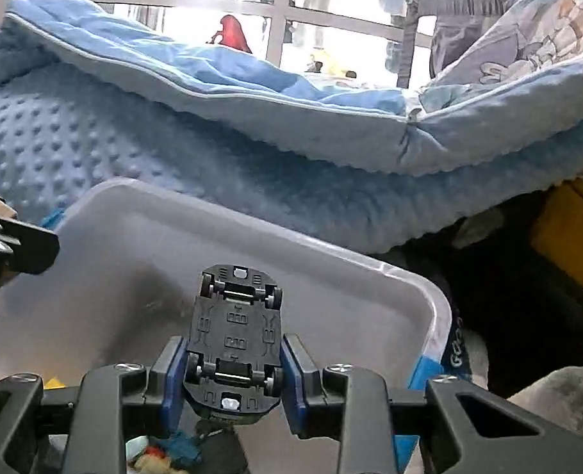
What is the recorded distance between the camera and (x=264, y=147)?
434 mm

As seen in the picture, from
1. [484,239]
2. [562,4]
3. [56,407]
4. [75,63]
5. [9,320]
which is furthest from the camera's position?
[562,4]

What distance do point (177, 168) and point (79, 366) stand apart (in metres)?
0.192

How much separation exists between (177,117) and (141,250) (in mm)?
127

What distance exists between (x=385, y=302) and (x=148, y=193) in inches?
7.28

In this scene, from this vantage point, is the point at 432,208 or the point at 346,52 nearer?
the point at 432,208

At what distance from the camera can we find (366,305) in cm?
29.9

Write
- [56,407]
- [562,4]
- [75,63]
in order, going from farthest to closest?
1. [562,4]
2. [75,63]
3. [56,407]

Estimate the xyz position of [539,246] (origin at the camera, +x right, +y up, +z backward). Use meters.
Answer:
(0.242, -0.009, -0.419)

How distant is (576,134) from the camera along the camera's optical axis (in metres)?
0.406

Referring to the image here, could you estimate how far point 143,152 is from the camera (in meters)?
0.399

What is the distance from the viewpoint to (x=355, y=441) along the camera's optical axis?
0.232 ft

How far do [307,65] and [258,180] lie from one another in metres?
2.479

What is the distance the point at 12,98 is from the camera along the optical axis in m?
0.399

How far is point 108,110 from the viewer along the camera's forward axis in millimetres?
403

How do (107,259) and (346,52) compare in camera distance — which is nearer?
(107,259)

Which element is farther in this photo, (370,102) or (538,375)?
(370,102)

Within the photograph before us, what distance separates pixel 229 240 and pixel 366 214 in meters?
0.151

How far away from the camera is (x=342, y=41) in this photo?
2.667m

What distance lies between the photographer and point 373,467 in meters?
0.064

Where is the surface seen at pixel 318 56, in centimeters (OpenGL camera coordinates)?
(17.9, 106.4, -268.4)

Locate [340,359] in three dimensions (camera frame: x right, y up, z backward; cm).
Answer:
(3.8, -9.2, -35.2)

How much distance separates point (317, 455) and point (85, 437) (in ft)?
0.998
